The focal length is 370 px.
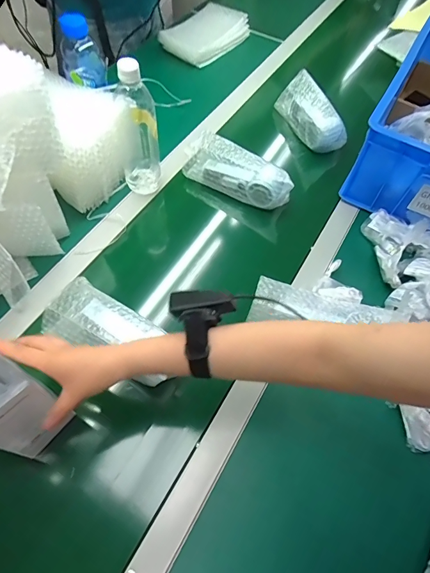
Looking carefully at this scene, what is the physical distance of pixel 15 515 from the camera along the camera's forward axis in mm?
636

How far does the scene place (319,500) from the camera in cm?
50.8

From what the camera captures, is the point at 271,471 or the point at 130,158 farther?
the point at 130,158

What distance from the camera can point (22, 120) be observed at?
489 mm

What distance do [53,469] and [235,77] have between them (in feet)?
3.404

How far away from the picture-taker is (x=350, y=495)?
0.501 meters

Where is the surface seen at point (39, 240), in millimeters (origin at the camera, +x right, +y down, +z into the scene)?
(-266, -70, 581)

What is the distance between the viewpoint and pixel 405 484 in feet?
1.588

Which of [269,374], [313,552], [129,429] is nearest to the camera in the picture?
[269,374]

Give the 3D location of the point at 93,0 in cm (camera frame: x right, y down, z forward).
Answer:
(-25.9, -61.1, 83.7)

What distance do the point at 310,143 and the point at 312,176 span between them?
88 mm

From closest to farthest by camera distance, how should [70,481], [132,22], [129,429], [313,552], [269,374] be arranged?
[269,374] → [313,552] → [129,429] → [70,481] → [132,22]

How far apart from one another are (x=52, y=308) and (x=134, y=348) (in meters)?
0.204

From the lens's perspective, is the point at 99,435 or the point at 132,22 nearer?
the point at 99,435

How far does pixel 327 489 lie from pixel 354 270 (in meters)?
0.409

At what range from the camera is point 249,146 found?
1.796 metres

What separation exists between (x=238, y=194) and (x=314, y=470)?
48.6 centimetres

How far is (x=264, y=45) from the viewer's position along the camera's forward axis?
3.347ft

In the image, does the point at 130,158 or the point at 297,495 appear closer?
the point at 297,495

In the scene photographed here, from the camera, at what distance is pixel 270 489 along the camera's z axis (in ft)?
1.720

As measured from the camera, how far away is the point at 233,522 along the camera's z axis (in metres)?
0.505

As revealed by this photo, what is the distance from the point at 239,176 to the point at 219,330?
0.405m

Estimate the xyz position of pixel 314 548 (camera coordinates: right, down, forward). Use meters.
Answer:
(0.135, 0.356, 0.484)
